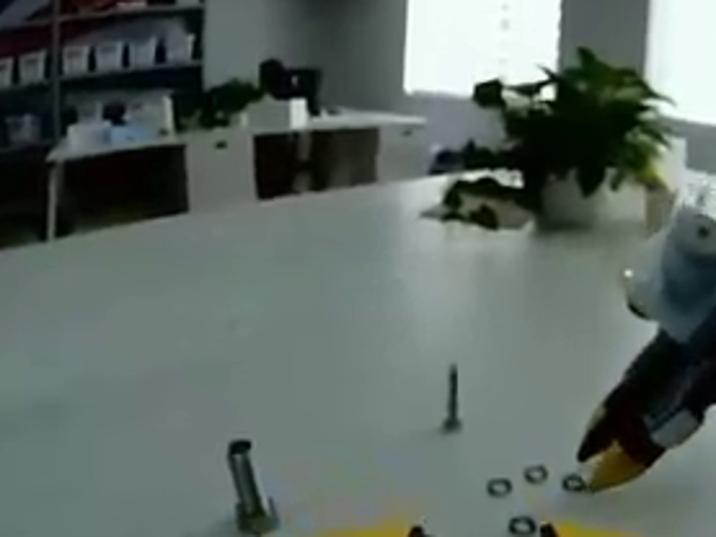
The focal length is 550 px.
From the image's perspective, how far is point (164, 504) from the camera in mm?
366

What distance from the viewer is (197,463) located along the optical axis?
413 mm

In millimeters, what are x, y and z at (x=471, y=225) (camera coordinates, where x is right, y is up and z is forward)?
(219, 83, 1045)

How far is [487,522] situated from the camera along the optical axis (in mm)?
341

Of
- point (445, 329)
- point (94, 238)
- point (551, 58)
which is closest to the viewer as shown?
point (445, 329)

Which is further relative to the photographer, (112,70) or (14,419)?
(112,70)

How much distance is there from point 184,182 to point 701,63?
2843 mm

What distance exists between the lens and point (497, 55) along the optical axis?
3.48 metres

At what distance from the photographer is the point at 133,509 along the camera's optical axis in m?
0.36

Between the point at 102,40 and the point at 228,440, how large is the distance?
17.664ft

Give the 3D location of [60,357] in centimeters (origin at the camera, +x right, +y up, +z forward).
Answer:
(-35.7, -9.9, 57.6)

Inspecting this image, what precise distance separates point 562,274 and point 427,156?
2.79 m

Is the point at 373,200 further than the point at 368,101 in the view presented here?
No

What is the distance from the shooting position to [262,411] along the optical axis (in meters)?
0.48

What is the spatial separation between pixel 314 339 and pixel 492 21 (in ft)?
11.45

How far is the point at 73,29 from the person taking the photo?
4.46 metres

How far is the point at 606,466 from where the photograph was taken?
0.33 m

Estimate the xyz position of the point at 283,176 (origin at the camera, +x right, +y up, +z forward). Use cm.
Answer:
(-60.0, 71.1, 424.9)

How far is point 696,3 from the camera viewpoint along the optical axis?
2.08 m

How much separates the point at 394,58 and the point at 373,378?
4.46 m

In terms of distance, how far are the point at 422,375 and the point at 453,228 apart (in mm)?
544

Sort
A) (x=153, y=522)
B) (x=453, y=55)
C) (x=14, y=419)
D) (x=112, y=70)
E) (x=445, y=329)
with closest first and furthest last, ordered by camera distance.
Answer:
(x=153, y=522)
(x=14, y=419)
(x=445, y=329)
(x=453, y=55)
(x=112, y=70)
